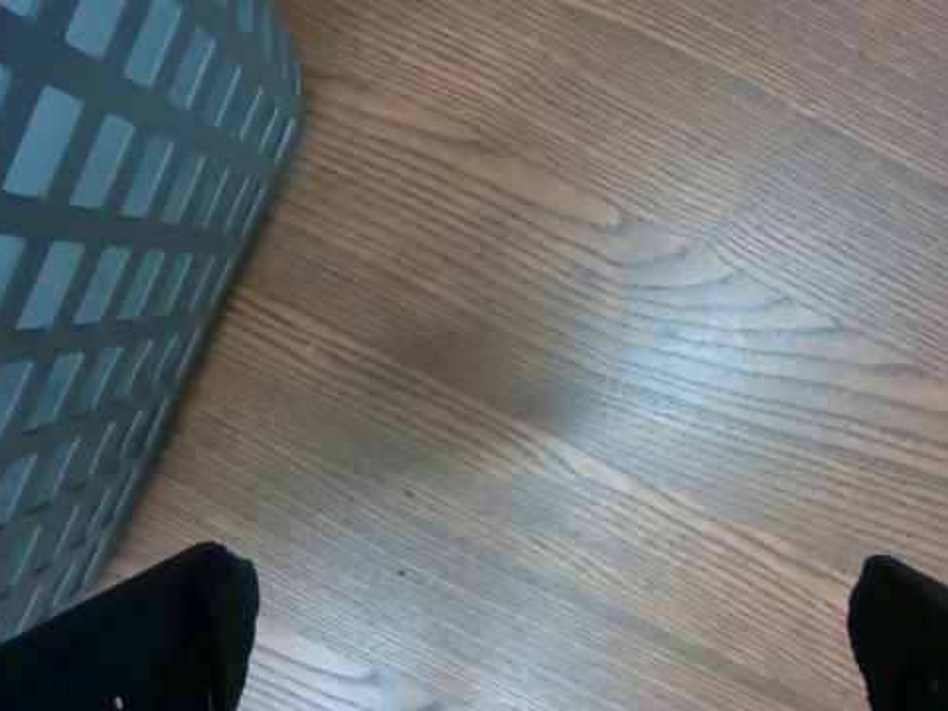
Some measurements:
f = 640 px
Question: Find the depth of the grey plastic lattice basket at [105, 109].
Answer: about 166 mm

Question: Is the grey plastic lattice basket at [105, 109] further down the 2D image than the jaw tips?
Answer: no

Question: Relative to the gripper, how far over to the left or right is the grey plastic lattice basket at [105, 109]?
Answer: 115 mm to the left

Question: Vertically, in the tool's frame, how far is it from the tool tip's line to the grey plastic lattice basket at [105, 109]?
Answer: 57 mm up

